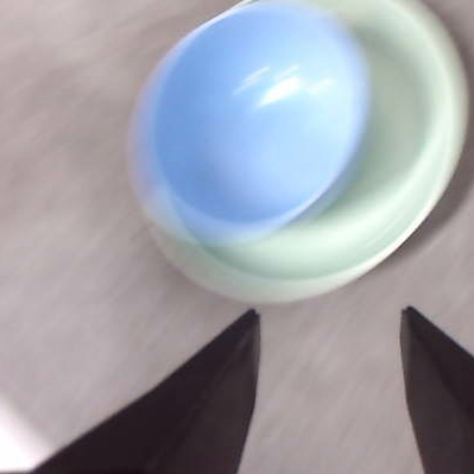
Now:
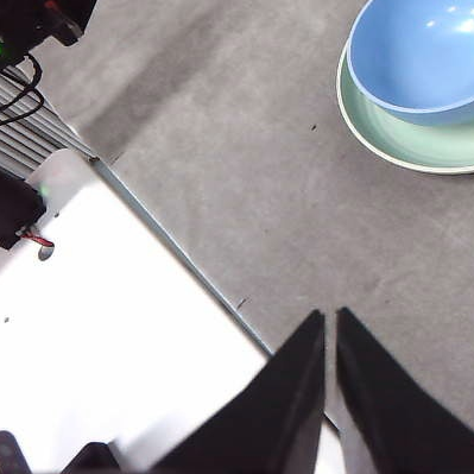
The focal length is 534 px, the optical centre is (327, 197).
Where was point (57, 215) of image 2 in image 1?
out of view
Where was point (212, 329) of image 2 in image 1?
out of view
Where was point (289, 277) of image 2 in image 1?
hidden
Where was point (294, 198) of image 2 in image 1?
[132, 337]
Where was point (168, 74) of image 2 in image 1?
out of view
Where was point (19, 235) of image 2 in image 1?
out of view
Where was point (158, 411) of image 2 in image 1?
out of view
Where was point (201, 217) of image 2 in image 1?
[26, 379]
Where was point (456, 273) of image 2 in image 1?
[336, 416]
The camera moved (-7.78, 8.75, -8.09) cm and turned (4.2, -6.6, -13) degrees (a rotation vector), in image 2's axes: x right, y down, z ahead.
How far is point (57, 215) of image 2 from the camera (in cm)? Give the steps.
Match in image 1: out of view, so can't triangulate
Depth ≈ 52.2 cm
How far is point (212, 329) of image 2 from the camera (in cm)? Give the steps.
Match in image 1: out of view, so can't triangulate
Depth ≈ 40.5 cm
